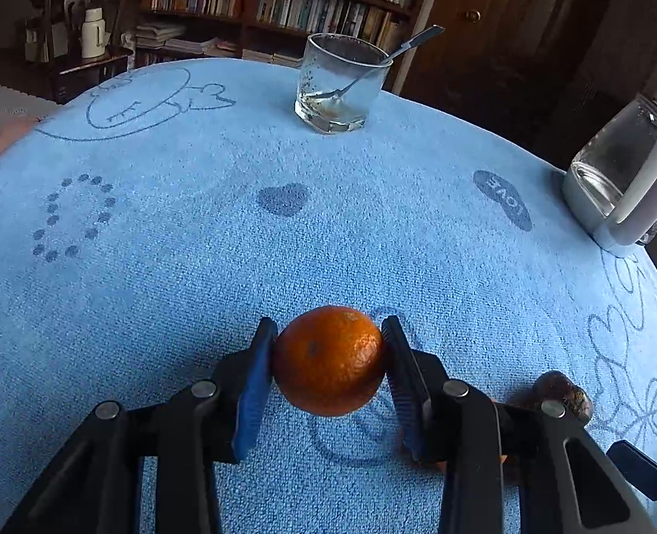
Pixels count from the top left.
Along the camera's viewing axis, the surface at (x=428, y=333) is one hundred seventy-one millimetres out.
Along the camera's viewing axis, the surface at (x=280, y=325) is one hundred fifty-one millimetres out.
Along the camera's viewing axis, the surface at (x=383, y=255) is one hundred ninety-two millimetres out.
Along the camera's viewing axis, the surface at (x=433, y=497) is one hundred seventeen millimetres out.
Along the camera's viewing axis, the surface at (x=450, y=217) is two hundred thirty-seven millimetres out.
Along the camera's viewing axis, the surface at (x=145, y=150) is one hundred ninety-four millimetres out.
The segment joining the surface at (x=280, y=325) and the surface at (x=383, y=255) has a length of seventy-six millimetres.
